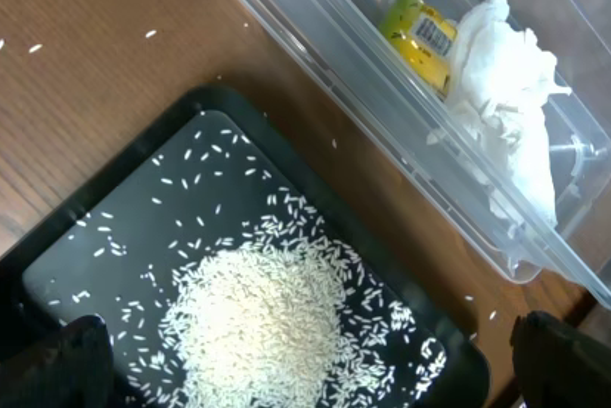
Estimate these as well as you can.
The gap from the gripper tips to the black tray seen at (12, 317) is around 249 millimeters.
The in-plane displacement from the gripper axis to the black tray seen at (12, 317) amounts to 169 millimeters to the left and 123 millimeters down.
